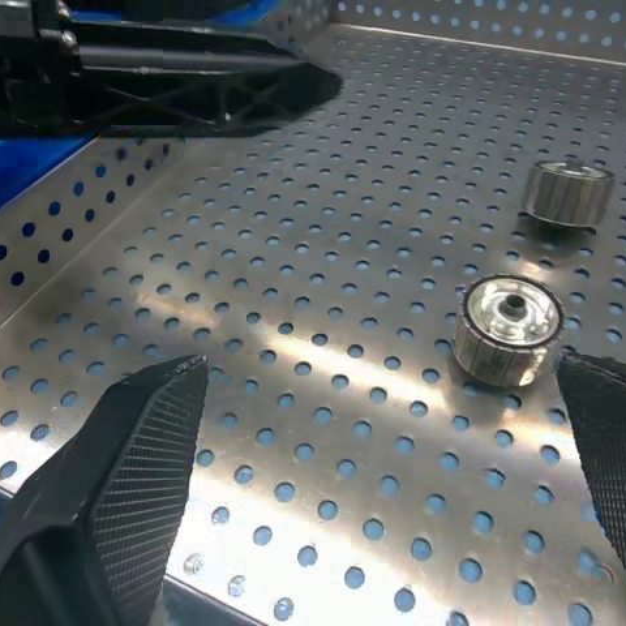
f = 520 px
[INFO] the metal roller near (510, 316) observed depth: 189 mm
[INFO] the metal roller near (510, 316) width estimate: 34 mm
